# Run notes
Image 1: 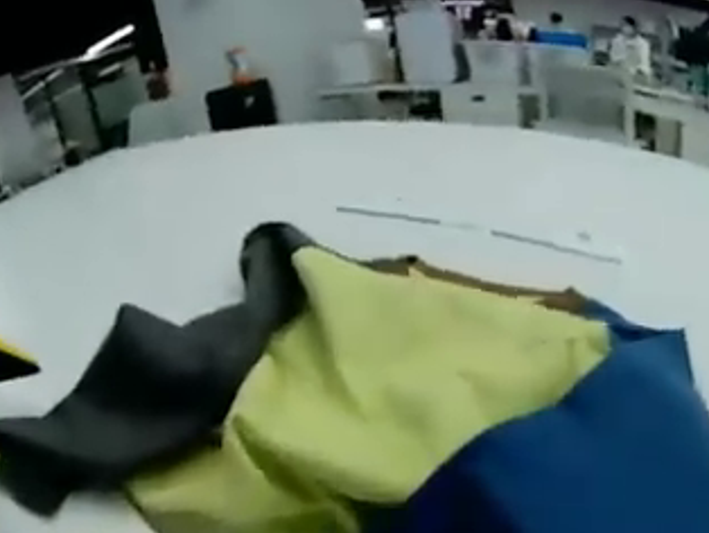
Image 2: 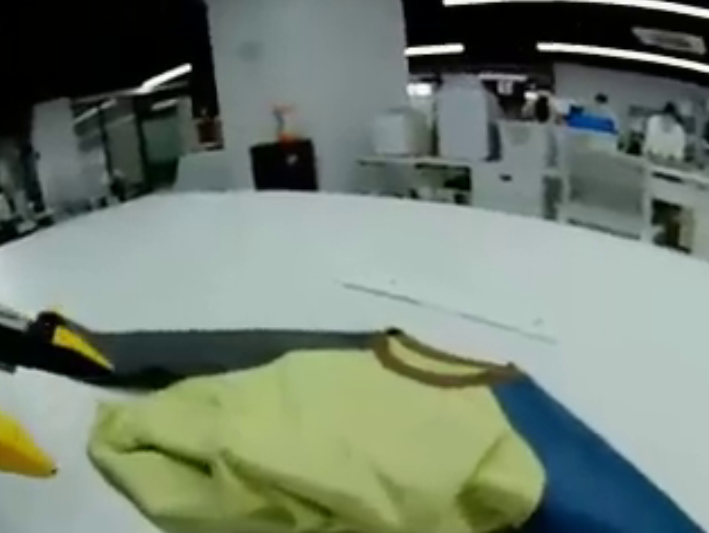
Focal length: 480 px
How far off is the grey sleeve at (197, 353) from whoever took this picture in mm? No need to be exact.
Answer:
456
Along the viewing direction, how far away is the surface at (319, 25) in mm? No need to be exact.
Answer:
3046
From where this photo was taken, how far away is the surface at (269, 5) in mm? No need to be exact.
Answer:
3023
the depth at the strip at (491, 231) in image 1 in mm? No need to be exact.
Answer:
424
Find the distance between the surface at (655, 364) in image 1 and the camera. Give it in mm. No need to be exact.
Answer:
154
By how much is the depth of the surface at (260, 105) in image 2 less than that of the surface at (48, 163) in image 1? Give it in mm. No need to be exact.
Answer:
1217
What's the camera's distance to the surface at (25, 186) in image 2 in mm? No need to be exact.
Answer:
4326
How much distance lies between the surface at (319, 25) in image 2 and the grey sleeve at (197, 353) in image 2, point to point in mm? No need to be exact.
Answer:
3147
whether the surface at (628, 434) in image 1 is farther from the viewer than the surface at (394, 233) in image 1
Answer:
no
